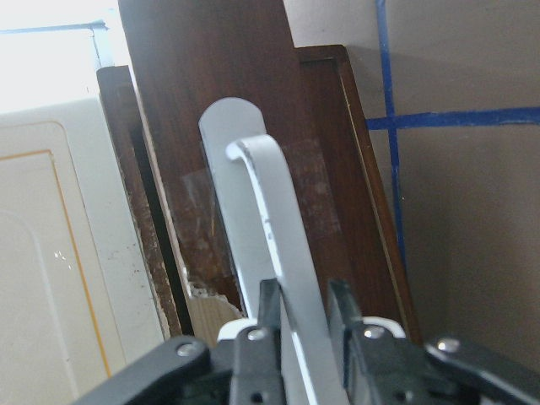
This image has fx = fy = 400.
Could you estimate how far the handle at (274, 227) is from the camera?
13.9 cm
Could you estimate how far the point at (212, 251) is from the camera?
16.6 cm
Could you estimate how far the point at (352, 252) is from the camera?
32.8 cm
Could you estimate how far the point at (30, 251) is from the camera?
25.2 cm
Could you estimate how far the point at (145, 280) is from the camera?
27.5 cm
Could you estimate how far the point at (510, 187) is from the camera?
23.7 cm
